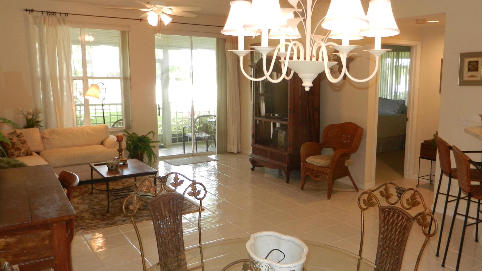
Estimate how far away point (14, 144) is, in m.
5.19
